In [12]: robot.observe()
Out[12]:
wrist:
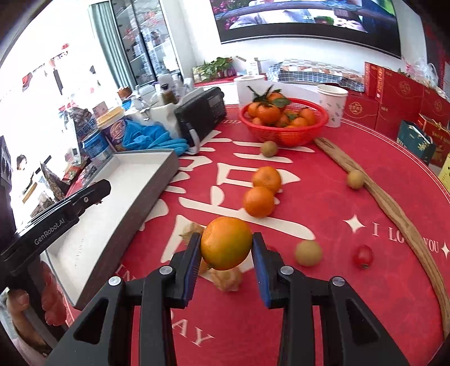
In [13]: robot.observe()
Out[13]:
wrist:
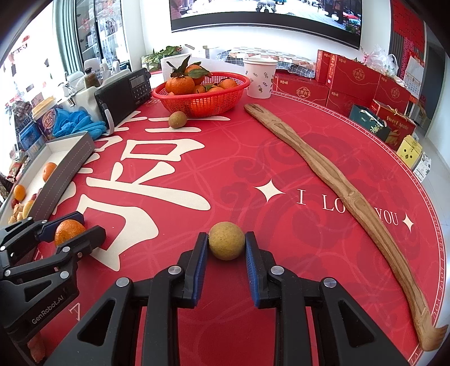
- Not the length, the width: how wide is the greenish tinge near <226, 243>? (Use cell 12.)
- I'd say 1.3 inches.
